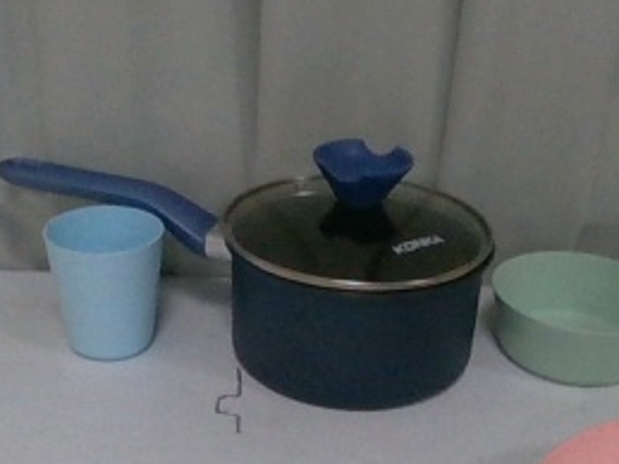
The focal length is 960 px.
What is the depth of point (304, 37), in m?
0.607
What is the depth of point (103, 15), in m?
0.601
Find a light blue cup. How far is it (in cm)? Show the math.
Location: (106, 247)
Opposite edges: (103, 206), (103, 359)
Size in the image = 359 − 206 = 153 px
True size ≈ 10.3 cm
Depth = focal length × true size / size in the image = 960 × 10.3 / 153 = 64.6 cm
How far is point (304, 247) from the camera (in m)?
0.569
